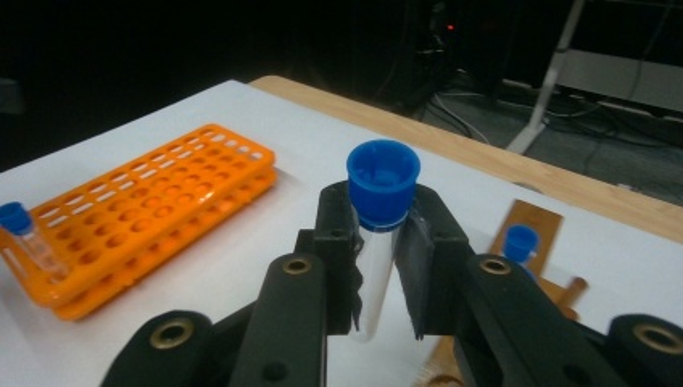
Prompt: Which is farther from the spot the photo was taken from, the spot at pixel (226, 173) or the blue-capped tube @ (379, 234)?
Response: The spot at pixel (226, 173).

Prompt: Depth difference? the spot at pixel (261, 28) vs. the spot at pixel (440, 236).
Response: 143.9 cm.

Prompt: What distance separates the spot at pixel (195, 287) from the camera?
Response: 31.8 cm.

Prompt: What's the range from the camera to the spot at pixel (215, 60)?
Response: 134.8 cm.

